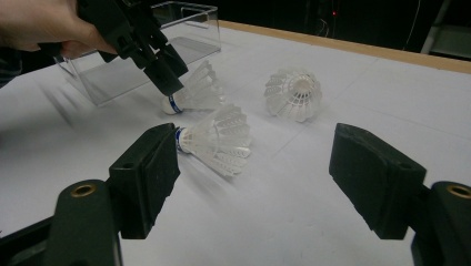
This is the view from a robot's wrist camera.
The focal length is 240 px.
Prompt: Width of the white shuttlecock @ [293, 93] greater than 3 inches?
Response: No.

